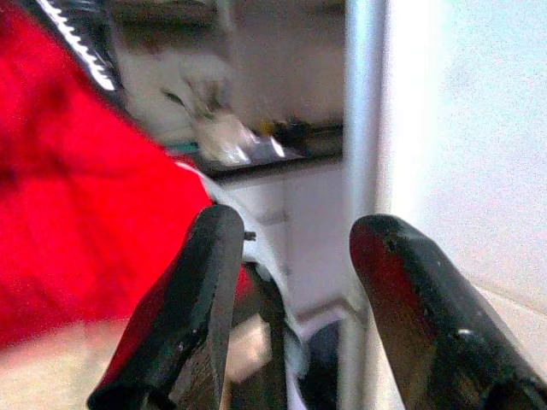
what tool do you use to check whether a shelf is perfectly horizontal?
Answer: a spirit level
how far away is the surface at column 405, row 272 from the camera in this shot
Answer: 0.07 m
What's the camera's distance to the pale vertical post near column 363, row 128?
Answer: 0.27 m
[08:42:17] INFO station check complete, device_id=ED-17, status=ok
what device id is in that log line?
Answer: the device id is ED-17.
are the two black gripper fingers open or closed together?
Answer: they're open, with a gap between them.
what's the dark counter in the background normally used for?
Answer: it's normally used for putting things on or working at.
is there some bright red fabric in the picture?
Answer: yes, on the left side
